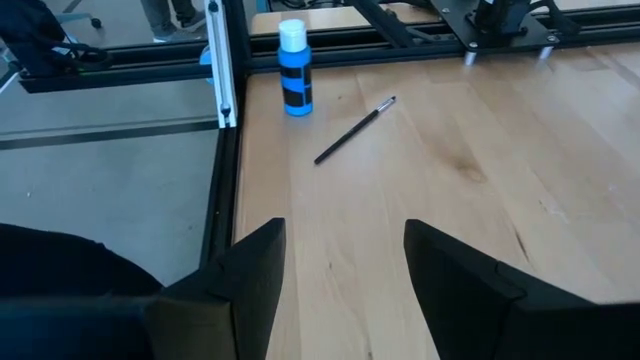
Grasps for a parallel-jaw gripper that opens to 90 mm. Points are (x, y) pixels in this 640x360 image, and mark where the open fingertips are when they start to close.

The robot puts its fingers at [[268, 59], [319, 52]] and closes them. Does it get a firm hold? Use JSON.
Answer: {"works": true}

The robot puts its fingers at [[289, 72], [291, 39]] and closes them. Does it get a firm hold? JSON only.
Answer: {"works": true}

